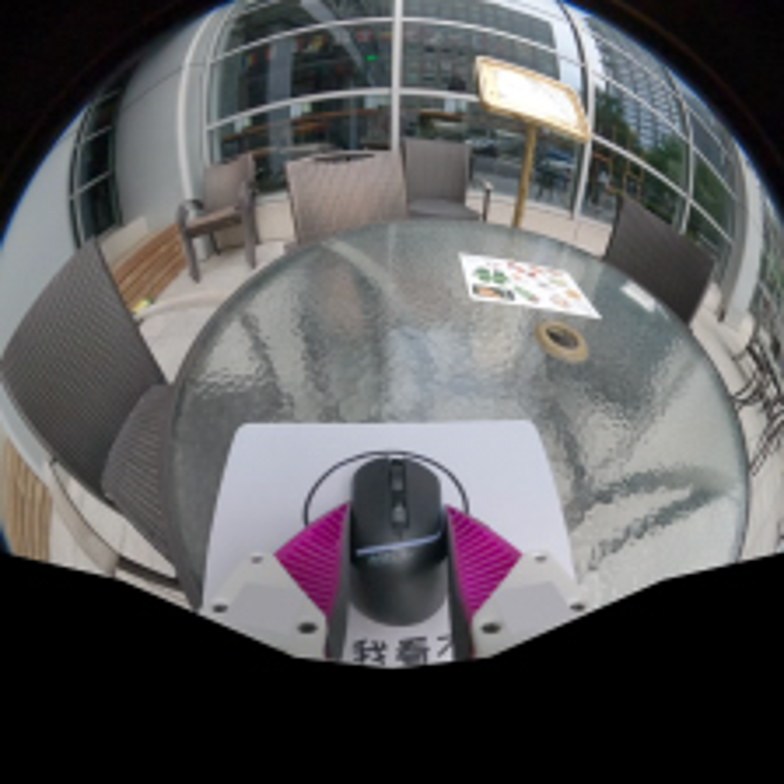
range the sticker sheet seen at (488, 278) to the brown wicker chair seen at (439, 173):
2110 mm
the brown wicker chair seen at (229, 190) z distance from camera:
1922 mm
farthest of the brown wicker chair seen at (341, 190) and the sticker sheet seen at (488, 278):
the brown wicker chair
